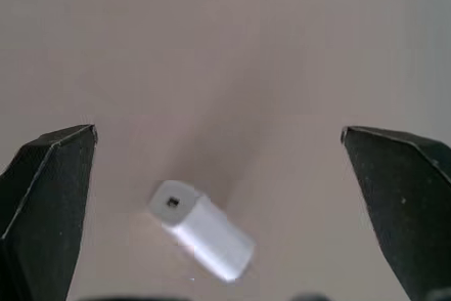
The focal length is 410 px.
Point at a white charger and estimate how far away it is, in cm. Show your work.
Position in the image: (203, 229)
Endpoints: (158, 186), (244, 269)
Size in the image = sqrt((244 - 158)^2 + (269 - 186)^2) = 120 px
Real size: about 6.7 cm
Depth = focal length * real size / size in the image = 410 * 6.7 / 120 = 22.9 cm
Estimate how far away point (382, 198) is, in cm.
8.5
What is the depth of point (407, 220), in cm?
7.6
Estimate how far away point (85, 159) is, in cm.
9.8
